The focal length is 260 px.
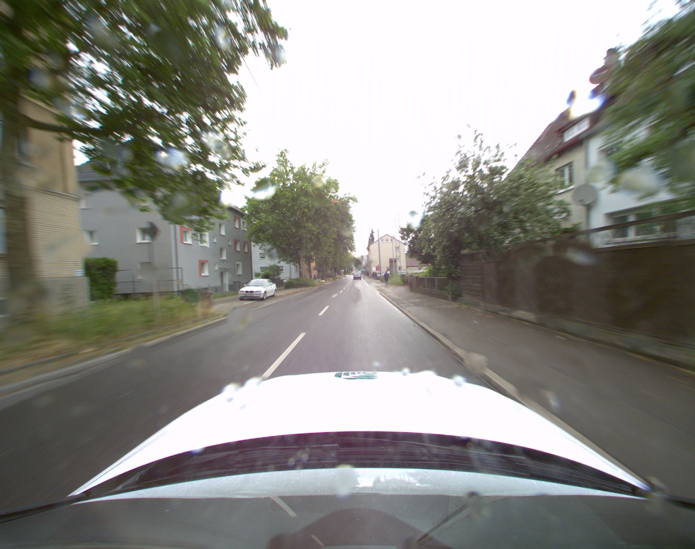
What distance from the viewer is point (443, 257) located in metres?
11.5

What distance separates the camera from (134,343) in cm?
573

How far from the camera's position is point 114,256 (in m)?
20.6

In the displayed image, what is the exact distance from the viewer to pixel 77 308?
19.7 feet

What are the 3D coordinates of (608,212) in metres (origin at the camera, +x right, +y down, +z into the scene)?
(11.10, -2.58, 11.27)

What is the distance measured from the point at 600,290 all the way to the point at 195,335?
902 cm

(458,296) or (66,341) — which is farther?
(458,296)

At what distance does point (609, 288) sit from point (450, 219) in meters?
6.46

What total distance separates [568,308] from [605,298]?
2.85ft

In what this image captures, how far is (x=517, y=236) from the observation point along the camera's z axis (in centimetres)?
1004

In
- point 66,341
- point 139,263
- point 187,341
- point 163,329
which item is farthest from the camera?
point 139,263

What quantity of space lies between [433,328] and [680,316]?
158 inches

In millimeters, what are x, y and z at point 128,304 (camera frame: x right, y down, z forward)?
(-14283, 2000, 16620)

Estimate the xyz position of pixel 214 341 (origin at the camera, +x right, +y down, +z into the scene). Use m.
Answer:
(-3.26, 1.61, 6.14)

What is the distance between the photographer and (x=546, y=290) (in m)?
5.96

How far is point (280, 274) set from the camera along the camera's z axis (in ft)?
137

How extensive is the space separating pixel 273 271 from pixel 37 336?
3745 centimetres

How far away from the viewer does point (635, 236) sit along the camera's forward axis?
4038 millimetres

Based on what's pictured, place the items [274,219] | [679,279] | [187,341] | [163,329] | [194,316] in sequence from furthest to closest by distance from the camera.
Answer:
[274,219] → [194,316] → [163,329] → [187,341] → [679,279]

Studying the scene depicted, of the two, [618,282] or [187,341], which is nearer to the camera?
[618,282]

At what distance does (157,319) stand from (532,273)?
9.90 meters

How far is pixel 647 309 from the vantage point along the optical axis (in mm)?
3864
